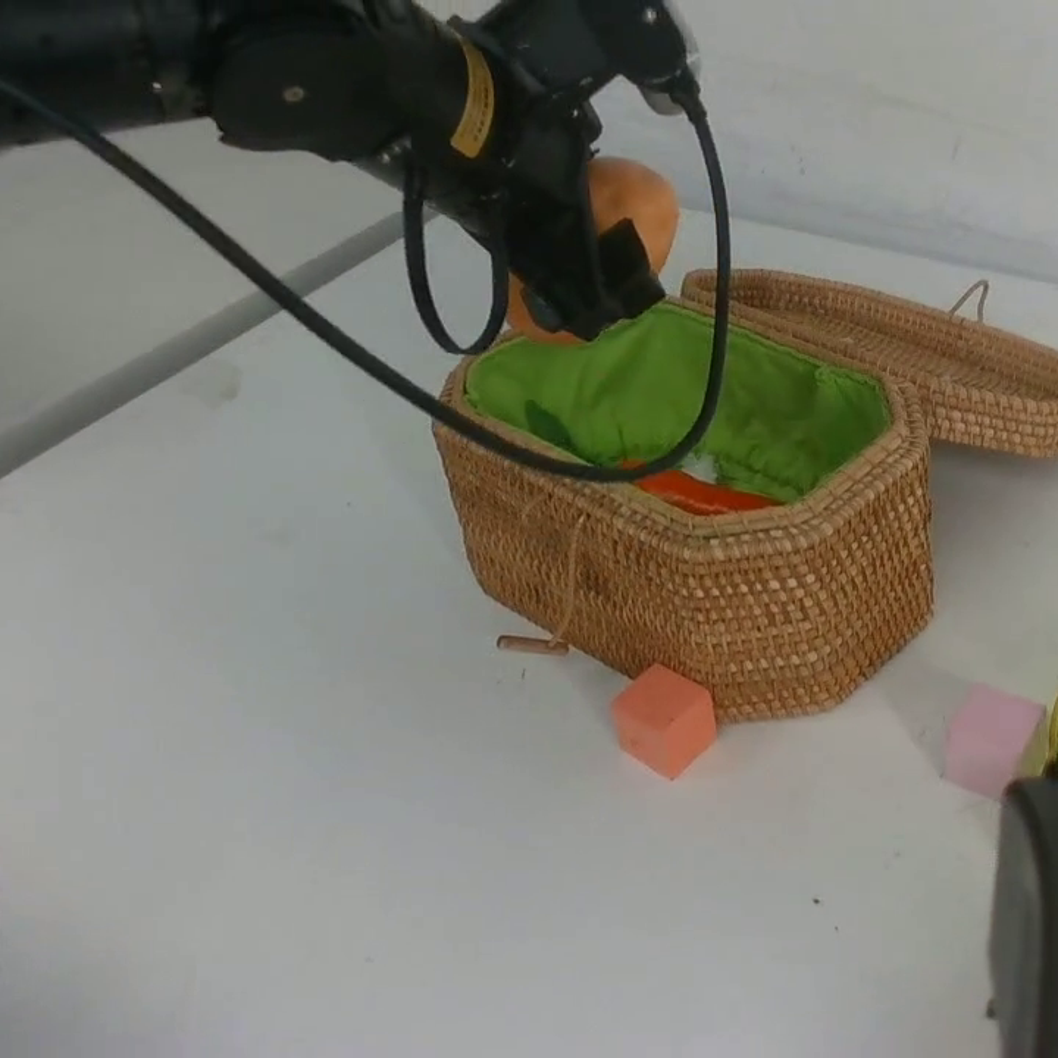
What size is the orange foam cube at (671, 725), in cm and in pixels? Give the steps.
Real size ~ 4.8 cm
Edges: (630, 684), (700, 754)
Size in the image = sqrt((700 - 630)**2 + (754 - 684)**2) = 99 px
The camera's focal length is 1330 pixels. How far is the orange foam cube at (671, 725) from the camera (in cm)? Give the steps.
Distance from the camera = focal length * real size / size in the image = 1330 * 4.8 / 99 = 64.5 cm
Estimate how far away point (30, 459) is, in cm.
104.8
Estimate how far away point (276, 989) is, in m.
0.594
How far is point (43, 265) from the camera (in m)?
1.264
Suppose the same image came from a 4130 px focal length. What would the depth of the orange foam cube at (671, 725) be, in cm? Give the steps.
Distance from the camera = focal length * real size / size in the image = 4130 * 4.8 / 99 = 200.2 cm
